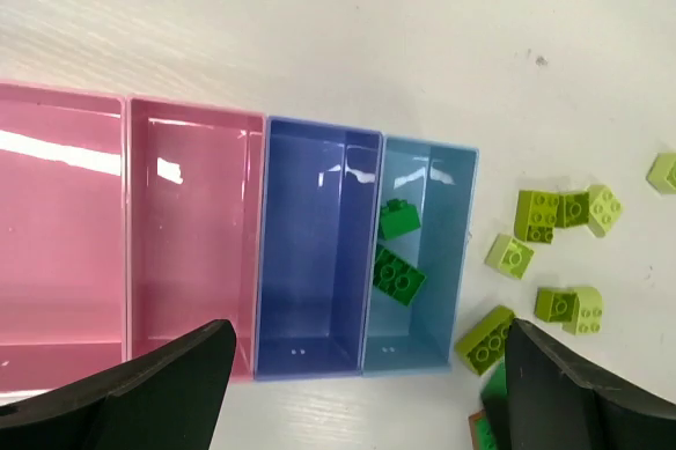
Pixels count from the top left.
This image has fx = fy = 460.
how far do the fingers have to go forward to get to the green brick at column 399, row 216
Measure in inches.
7.1
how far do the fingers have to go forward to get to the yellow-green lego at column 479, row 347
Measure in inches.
5.5
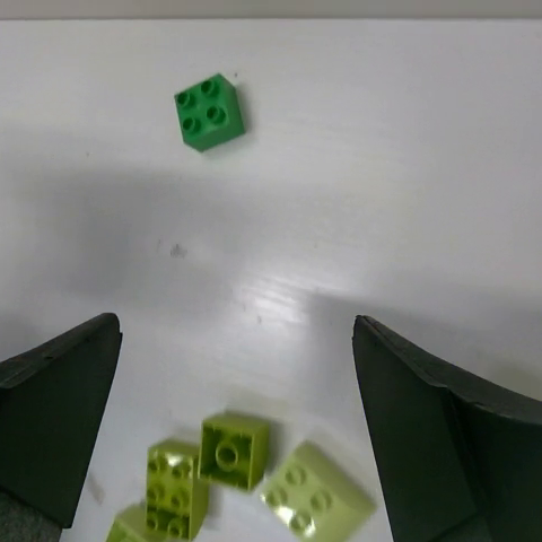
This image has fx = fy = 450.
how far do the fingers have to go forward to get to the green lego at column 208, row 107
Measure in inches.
5.7
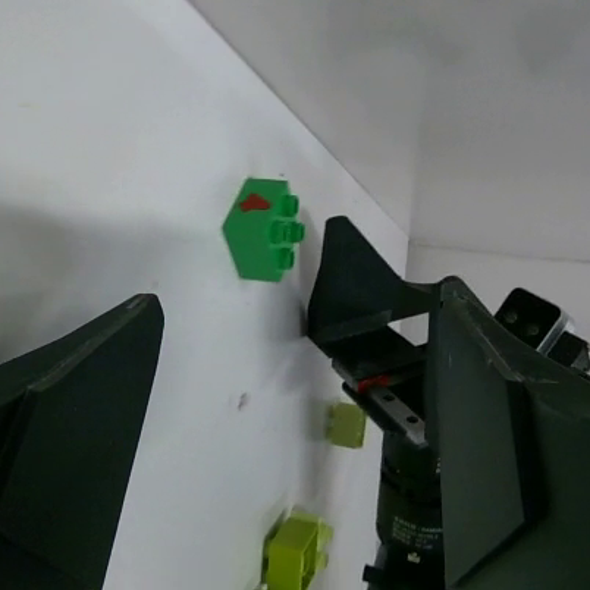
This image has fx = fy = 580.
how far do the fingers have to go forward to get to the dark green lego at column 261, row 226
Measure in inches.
2.7
